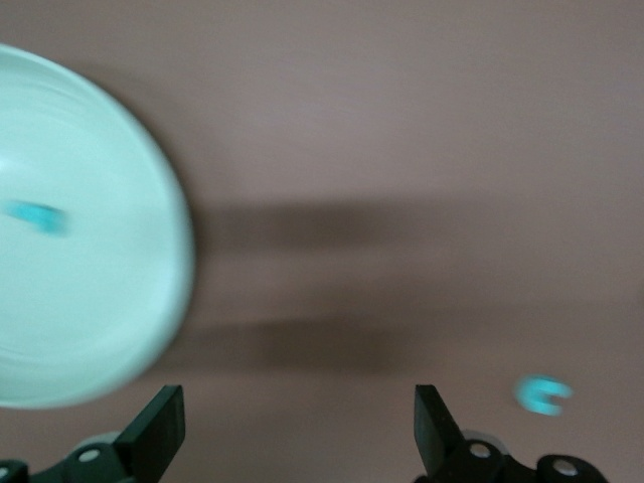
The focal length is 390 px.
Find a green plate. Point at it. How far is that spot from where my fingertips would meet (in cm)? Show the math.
Where the fingertips would meet: pixel (300, 393), depth ≈ 16.4 cm
Green plate: pixel (97, 259), depth ≈ 22.9 cm
Forward = object depth - fingertip depth = 22.9 - 16.4 = 6.5 cm
Right of the fingertips ≈ -12.4 cm
Down from the fingertips ≈ -5.4 cm
Distance = √(forward² + right² + down²) = √(6.5² + (-12.4)² + (-5.4)²) = 15.0 cm
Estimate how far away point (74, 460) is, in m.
0.101
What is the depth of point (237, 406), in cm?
25.6
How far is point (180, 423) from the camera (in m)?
0.146
